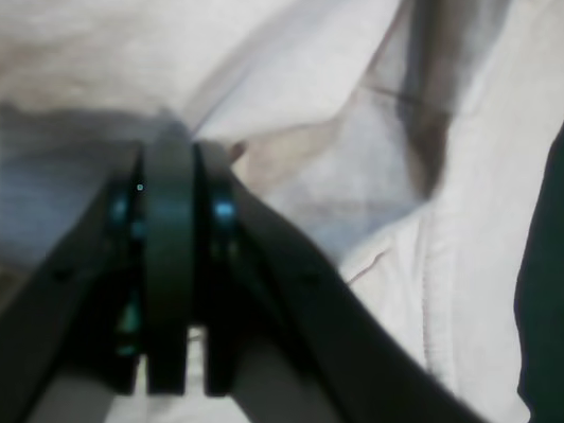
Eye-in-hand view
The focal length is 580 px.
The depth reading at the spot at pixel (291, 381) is 3 inches.
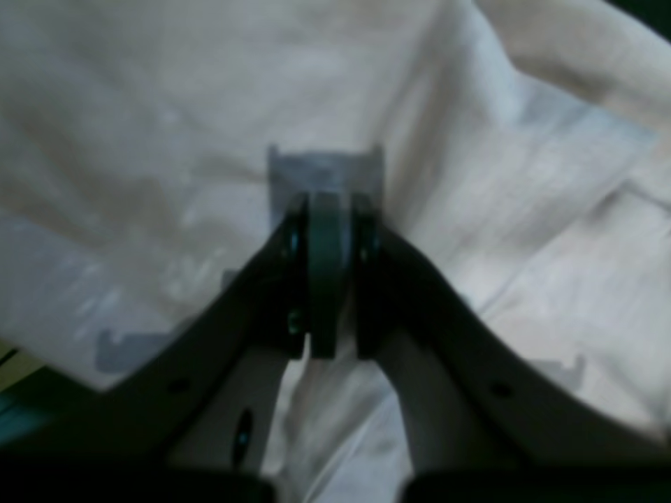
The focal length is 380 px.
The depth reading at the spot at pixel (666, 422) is 5 inches.
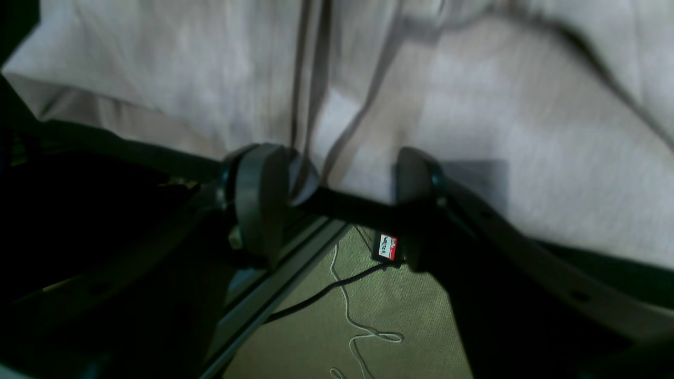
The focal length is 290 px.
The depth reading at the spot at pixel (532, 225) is 4 inches.
